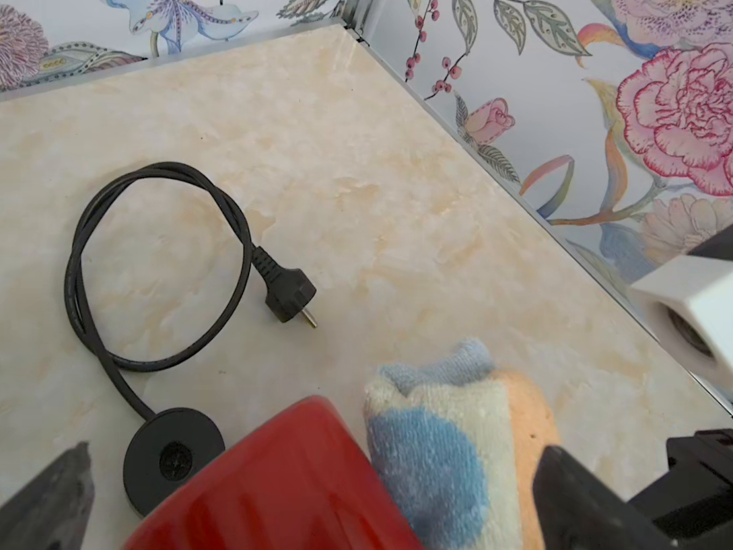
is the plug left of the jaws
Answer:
yes
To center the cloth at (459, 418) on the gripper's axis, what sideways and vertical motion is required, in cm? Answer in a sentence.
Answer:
Move the gripper 4.5 cm to the right and 2.8 cm down.
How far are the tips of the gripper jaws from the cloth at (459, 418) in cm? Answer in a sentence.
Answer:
The cloth is 6.5 cm away.
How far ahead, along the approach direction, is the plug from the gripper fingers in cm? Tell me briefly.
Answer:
The plug: 22.5 cm.
